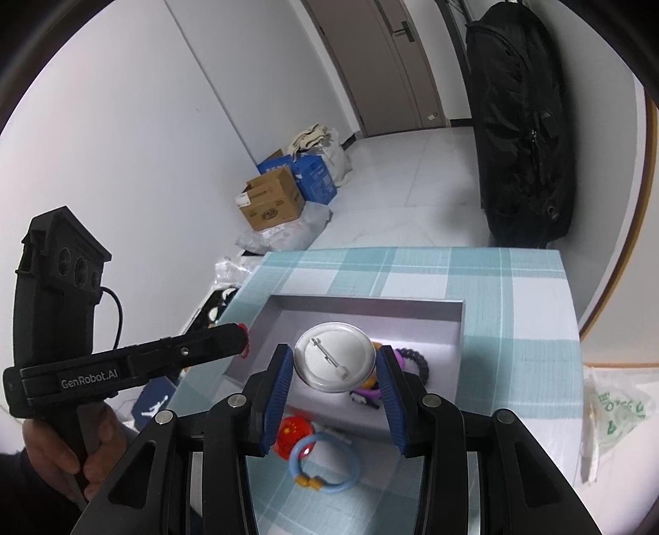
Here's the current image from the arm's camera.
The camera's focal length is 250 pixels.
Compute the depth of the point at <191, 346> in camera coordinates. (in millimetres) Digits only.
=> 117
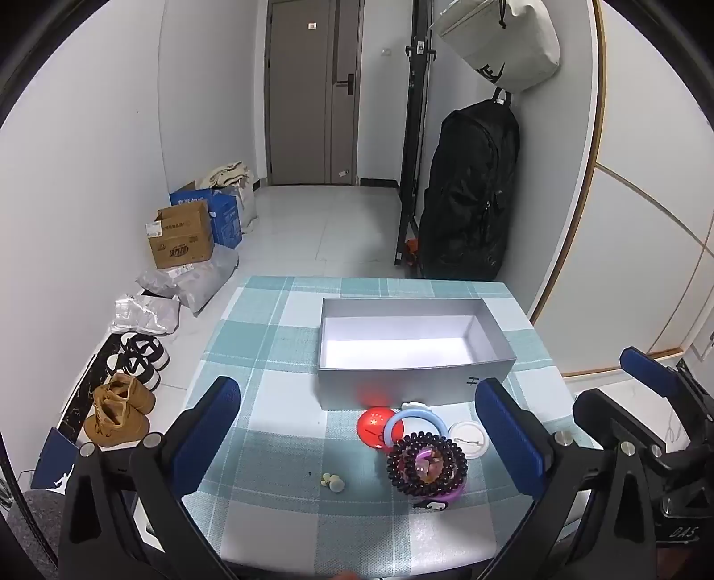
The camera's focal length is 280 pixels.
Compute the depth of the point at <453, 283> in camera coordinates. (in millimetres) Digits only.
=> 432
